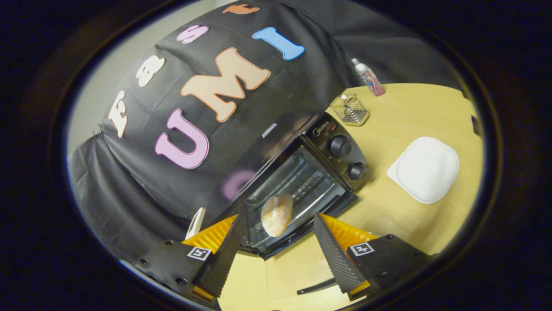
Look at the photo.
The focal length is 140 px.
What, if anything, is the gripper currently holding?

The gripper does not appear to be holding anything.

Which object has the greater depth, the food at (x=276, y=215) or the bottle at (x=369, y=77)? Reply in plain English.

Probably the bottle.

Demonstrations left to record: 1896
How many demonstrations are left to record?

There are 1896 demonstrations left to record.

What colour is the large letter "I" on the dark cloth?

The letter "I" is blue.

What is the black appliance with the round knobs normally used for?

Toasting or baking food

